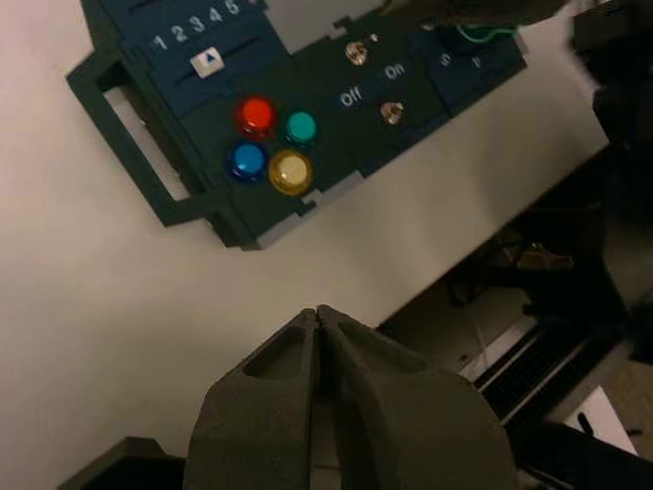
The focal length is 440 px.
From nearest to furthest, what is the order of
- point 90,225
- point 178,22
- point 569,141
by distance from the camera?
point 178,22
point 90,225
point 569,141

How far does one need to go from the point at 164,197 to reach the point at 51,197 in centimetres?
12.4

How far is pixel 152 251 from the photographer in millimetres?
372

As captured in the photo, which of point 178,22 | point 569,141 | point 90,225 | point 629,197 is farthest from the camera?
point 569,141

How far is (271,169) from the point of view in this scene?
321 mm

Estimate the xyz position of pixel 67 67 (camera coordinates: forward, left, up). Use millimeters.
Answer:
(350, 216, 148)

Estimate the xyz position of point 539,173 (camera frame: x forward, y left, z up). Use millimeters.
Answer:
(531, -244, 83)

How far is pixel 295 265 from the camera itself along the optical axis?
16.48 inches

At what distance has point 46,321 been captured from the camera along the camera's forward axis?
33.9 centimetres

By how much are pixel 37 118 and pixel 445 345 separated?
0.518 m

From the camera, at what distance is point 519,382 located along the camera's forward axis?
460 millimetres

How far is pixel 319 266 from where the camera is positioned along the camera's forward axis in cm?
42.8

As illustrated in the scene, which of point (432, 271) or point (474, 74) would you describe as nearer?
point (474, 74)

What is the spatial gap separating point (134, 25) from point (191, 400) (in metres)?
0.255

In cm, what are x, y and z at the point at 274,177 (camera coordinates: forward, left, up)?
(32.1, 3.8, 5.0)

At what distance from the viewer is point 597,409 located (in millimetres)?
557

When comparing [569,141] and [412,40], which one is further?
[569,141]

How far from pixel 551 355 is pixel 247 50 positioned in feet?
1.350

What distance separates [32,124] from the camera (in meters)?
0.340

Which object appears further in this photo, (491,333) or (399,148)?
(491,333)

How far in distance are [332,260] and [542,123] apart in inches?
12.10

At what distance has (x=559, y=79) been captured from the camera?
0.545 meters

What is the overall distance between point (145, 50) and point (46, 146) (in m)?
0.129
